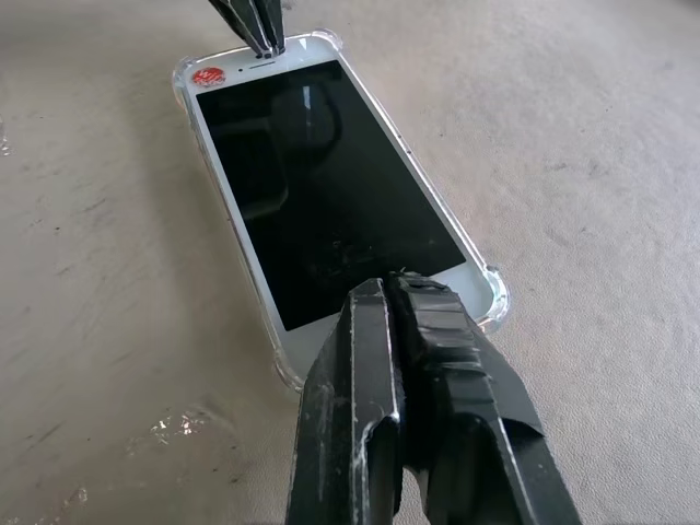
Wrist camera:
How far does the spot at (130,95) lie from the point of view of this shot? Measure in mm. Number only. 149
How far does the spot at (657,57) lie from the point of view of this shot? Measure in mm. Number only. 172
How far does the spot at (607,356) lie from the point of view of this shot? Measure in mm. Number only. 107
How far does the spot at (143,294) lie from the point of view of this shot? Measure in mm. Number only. 122
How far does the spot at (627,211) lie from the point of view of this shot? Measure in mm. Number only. 120
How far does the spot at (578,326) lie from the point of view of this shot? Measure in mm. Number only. 111
